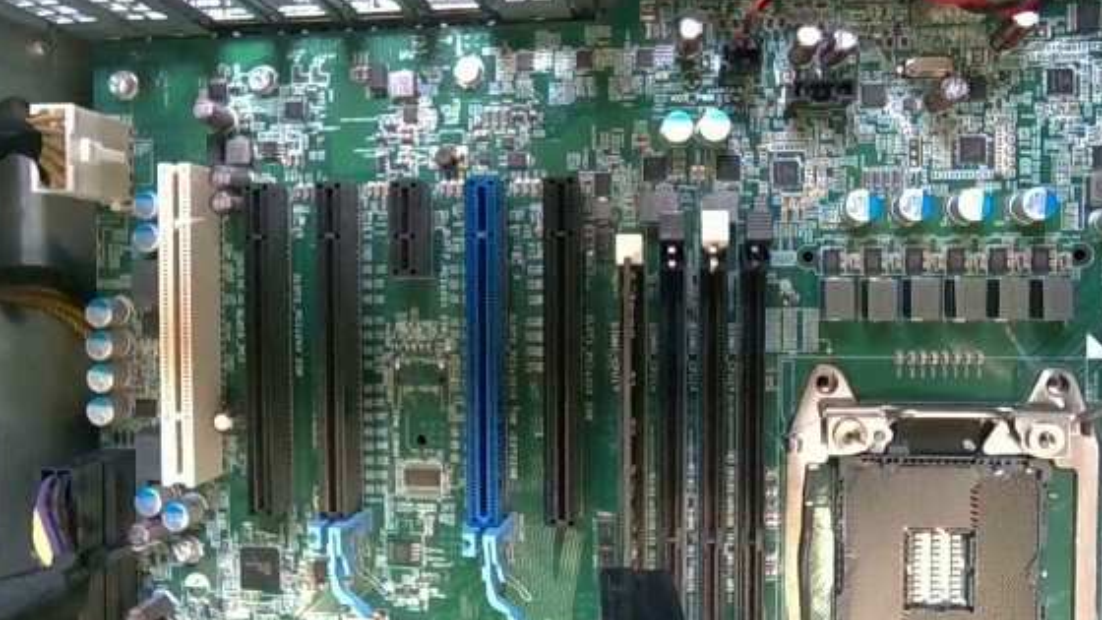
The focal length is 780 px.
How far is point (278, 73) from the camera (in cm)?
21.5
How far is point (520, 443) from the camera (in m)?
0.211
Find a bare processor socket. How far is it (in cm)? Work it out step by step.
Location: (941, 558)
Edge pixels: (785, 539), (1096, 544)
Size in the image = sqrt((1096 - 785)^2 + (544 - 539)^2) = 311 px
Real size: about 7.7 cm
Depth = focal length * real size / size in the image = 780 * 7.7 / 311 = 19.3 cm
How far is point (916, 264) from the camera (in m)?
0.197
